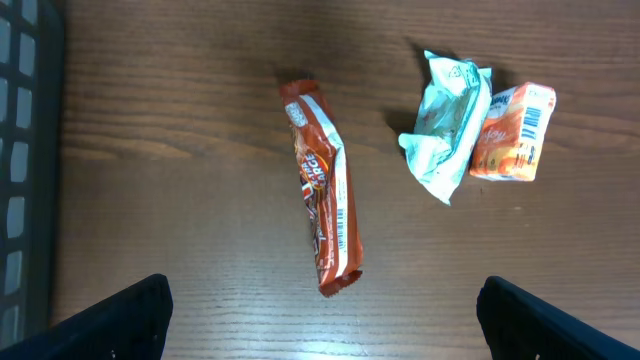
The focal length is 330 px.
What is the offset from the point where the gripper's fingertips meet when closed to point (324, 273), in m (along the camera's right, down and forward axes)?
(0.002, 0.036, 0.147)

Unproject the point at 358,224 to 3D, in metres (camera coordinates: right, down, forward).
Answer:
(0.031, 0.038, 0.284)

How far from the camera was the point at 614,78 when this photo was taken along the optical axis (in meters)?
0.312

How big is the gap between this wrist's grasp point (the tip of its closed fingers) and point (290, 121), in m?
0.181

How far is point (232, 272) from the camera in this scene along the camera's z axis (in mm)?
273

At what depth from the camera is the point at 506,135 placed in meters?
0.253

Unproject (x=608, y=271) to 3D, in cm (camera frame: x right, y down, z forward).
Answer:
(27.1, 8.6, 30.5)

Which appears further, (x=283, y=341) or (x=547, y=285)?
(x=547, y=285)

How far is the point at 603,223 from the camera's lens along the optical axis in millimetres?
306

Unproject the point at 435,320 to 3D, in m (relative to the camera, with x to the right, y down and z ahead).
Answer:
(0.101, 0.125, 0.288)

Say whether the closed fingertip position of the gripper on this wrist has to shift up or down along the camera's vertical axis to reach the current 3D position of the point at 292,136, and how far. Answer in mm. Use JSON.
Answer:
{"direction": "up", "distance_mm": 72}

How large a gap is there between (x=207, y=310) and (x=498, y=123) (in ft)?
0.936

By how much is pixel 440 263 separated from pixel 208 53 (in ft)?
0.899

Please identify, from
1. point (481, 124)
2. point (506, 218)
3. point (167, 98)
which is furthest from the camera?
point (506, 218)

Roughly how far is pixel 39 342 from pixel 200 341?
0.238 meters

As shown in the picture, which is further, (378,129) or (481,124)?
(378,129)

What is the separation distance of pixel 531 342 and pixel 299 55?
0.266 metres

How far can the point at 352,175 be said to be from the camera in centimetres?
28.5

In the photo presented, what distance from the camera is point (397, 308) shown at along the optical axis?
285mm

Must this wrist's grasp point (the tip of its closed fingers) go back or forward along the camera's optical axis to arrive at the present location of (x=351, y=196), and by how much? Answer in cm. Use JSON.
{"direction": "forward", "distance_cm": 16.5}

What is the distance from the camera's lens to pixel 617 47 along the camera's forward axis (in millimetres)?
313

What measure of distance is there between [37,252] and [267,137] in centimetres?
19.1

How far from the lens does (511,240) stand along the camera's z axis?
297mm

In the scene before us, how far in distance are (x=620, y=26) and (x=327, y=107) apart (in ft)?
0.994

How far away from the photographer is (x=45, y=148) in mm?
242

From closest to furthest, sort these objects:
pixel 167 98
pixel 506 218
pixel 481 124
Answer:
pixel 481 124 → pixel 167 98 → pixel 506 218

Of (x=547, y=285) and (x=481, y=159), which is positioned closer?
(x=481, y=159)
